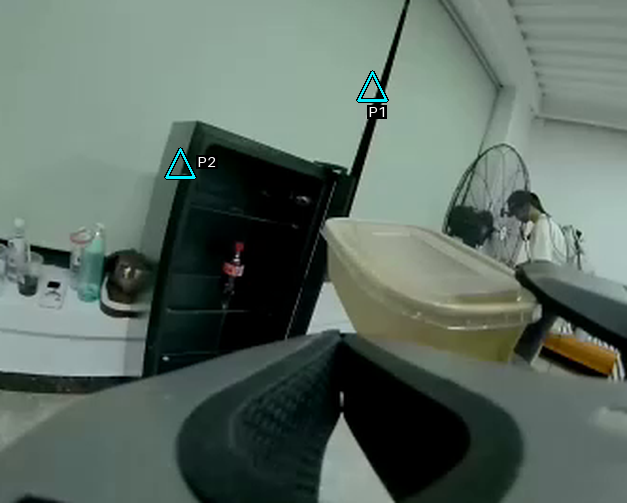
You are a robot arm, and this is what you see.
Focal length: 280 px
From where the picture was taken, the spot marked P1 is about 143.0cm away.
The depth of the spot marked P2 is 53.8cm.
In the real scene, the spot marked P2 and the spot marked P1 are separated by 133.0cm, point to point.
